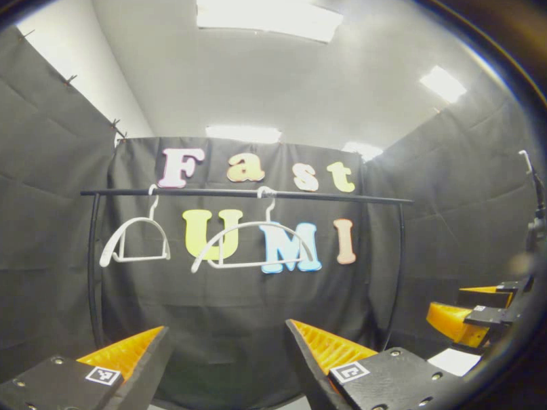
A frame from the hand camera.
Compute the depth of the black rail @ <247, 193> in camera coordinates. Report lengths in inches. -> 20.1
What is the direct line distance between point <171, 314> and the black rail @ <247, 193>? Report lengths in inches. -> 30.0
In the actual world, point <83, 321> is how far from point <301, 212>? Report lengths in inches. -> 53.1
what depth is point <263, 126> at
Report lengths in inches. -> 124.6
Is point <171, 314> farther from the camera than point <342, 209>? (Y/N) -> N
